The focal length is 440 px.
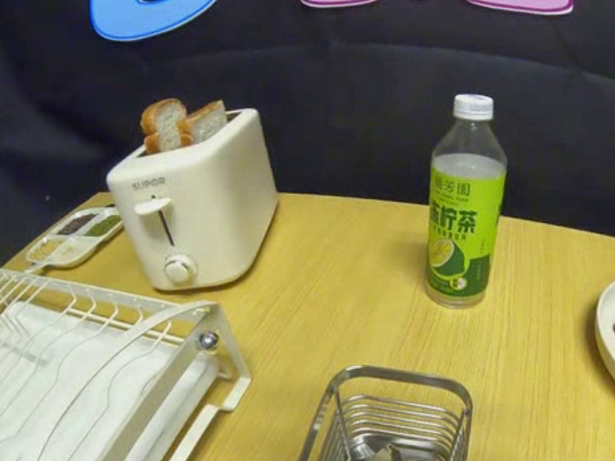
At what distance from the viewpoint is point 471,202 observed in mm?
320

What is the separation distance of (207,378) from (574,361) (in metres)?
0.297

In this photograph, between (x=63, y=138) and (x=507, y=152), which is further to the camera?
(x=63, y=138)

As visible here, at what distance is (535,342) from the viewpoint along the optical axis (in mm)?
318

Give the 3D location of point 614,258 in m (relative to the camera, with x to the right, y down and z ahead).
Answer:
(0.343, 0.016, 0.413)

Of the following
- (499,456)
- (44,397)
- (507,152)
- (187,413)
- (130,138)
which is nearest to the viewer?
(499,456)

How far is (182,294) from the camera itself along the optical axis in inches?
17.98

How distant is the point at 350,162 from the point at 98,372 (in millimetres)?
471

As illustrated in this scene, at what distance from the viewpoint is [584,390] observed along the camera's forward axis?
0.855 feet

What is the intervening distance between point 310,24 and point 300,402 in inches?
21.69

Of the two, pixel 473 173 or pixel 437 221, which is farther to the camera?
pixel 437 221

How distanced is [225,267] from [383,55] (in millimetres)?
381

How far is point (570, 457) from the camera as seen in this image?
0.692 ft

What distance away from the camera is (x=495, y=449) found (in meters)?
0.232

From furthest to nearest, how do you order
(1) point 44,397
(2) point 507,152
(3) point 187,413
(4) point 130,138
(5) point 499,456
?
(4) point 130,138, (2) point 507,152, (1) point 44,397, (3) point 187,413, (5) point 499,456

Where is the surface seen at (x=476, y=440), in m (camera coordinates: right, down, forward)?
(0.111, 0.158, 0.243)

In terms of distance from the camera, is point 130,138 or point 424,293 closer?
point 424,293

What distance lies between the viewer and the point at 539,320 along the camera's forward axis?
34.1 cm

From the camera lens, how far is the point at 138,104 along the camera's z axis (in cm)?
72.2

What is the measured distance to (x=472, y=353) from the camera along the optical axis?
12.56 inches

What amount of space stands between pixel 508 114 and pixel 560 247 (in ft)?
0.751

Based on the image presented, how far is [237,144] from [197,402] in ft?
0.965

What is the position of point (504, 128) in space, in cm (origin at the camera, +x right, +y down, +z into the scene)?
(25.5, -17.5, 55.0)
